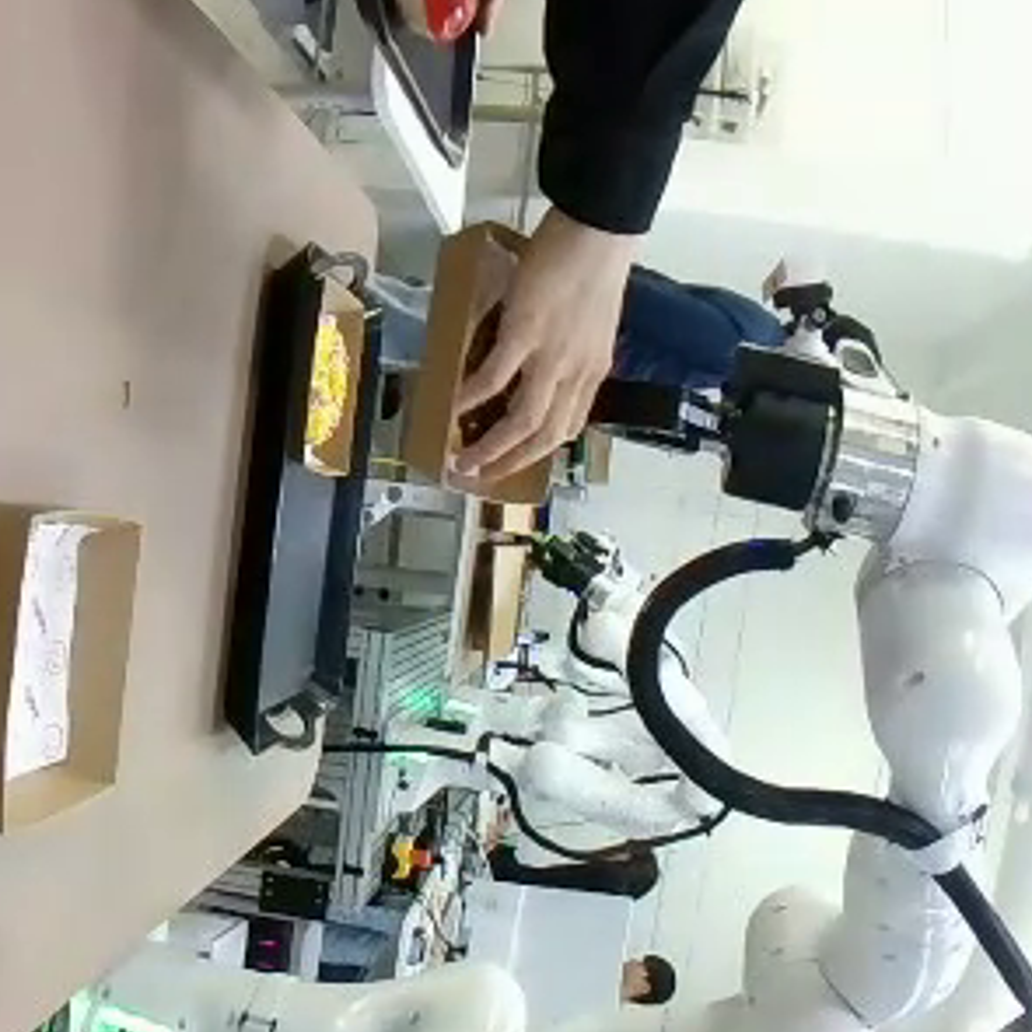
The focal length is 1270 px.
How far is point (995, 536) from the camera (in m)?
0.665
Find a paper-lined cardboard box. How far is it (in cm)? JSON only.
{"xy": [47, 704], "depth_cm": 64.4}
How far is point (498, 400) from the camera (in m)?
0.656
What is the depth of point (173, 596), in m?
0.824
